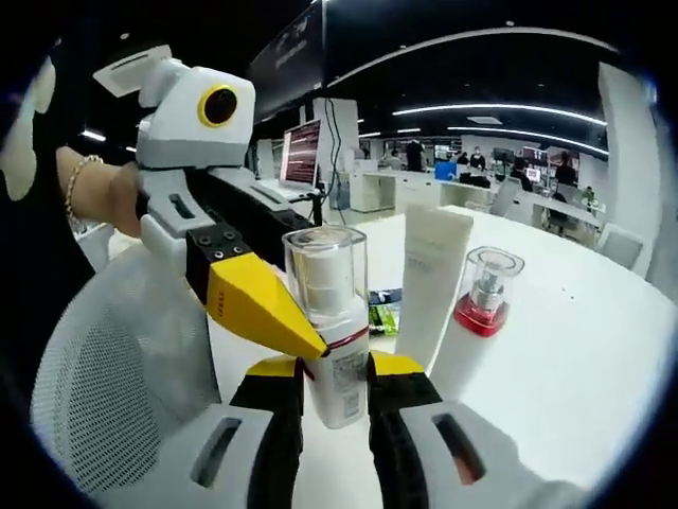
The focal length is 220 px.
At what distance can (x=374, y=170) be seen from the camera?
3.75 meters

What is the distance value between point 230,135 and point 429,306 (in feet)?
0.64

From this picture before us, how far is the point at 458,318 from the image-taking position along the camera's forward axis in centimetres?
13.6

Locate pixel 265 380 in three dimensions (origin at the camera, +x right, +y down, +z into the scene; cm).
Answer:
(-2.8, 4.9, 7.6)

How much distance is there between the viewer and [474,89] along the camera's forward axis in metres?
2.72

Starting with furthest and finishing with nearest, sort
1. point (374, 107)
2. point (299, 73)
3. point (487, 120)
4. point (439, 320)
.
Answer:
point (374, 107)
point (487, 120)
point (299, 73)
point (439, 320)

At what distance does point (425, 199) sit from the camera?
2.63 metres

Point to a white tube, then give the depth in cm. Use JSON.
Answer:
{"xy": [429, 281], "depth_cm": 16.6}

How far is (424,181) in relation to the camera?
258.1 centimetres

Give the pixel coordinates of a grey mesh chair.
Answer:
(106, 361)

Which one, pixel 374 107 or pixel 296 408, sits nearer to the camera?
pixel 296 408

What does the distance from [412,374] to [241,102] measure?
17.3 centimetres

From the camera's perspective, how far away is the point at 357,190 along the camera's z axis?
377.3cm

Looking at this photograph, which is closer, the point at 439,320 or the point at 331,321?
the point at 331,321

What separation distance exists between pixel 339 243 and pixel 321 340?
3.5cm

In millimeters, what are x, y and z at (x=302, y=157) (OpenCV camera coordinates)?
(-118, -347, 735)

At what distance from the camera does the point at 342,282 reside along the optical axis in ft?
0.26

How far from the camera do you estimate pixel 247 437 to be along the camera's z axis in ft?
0.14

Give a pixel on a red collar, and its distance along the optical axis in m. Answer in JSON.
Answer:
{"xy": [348, 339], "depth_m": 0.083}

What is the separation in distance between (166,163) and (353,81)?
4742 millimetres
